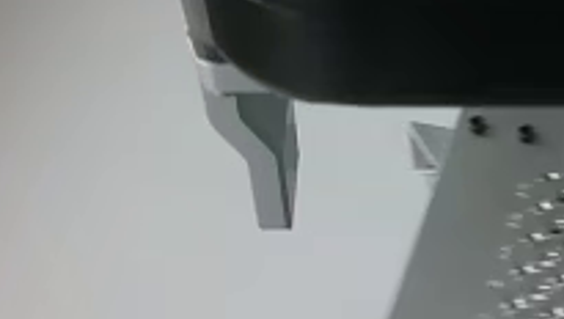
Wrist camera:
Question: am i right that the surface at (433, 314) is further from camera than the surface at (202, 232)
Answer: No

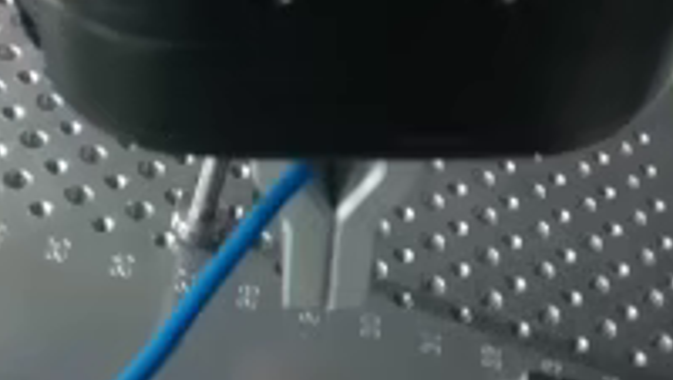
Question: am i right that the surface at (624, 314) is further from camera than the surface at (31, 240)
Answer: Yes

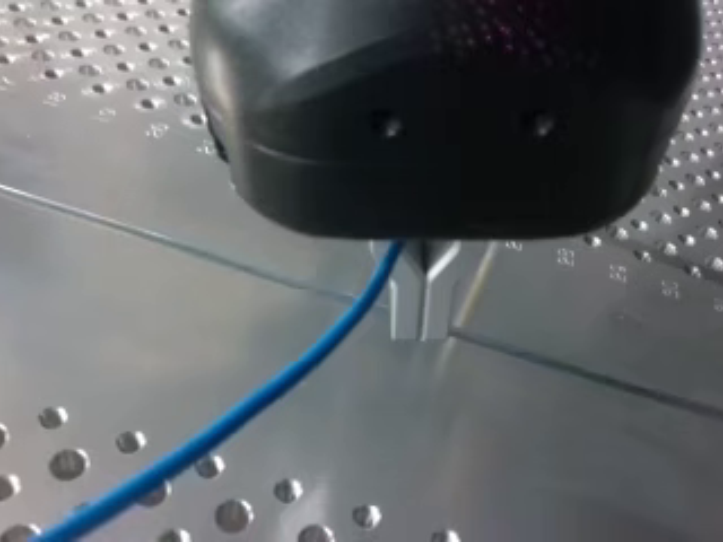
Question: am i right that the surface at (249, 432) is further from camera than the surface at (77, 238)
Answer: No

